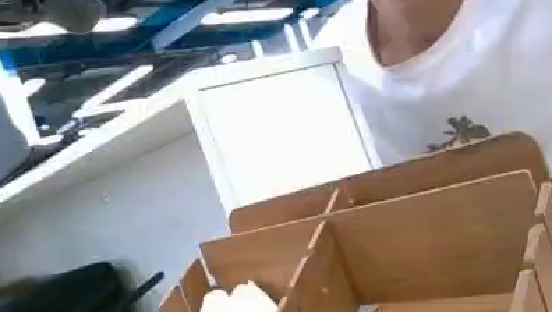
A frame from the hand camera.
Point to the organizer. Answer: (x=430, y=311)
